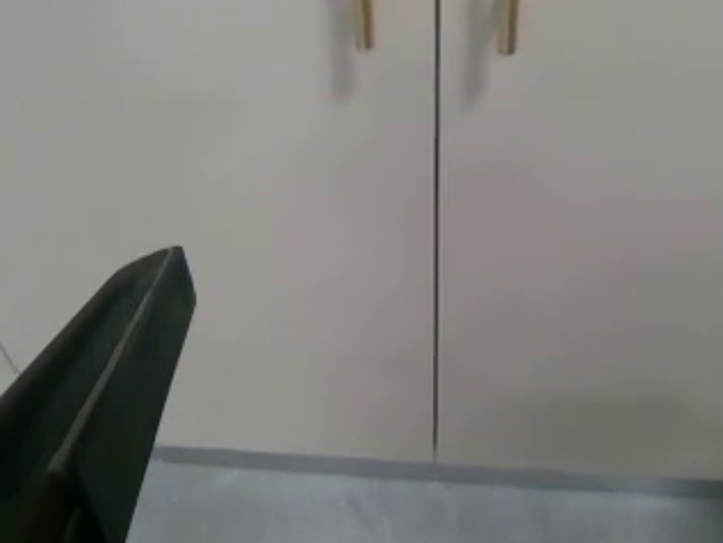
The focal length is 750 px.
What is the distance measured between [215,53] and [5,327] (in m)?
0.331

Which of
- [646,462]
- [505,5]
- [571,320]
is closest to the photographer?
[505,5]

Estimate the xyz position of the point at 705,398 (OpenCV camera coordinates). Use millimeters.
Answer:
(280, 103, 579)

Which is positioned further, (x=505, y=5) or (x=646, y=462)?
(x=646, y=462)

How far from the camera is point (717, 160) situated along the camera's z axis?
0.441 m

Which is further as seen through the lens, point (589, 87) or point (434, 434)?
point (434, 434)

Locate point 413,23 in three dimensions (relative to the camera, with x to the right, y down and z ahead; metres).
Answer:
(0.029, -0.137, 0.414)

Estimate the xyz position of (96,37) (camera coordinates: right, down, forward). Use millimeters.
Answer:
(-155, -137, 447)

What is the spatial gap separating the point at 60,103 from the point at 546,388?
0.412 meters

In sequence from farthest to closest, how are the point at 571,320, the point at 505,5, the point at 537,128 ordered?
the point at 571,320 > the point at 537,128 > the point at 505,5

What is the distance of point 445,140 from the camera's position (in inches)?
18.03

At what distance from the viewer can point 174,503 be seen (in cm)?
77.3

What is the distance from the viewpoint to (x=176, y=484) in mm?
788

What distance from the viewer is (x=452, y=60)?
0.424 meters

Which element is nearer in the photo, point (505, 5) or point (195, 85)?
point (505, 5)

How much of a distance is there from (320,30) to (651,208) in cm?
23.6

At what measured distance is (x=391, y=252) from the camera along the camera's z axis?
0.522 meters

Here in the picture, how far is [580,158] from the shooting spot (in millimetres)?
452

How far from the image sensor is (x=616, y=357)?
22.06 inches

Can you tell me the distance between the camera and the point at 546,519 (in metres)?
0.734

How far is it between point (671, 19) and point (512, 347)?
26.9 cm

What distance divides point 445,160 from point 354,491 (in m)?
0.433

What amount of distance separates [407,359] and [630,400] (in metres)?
0.189
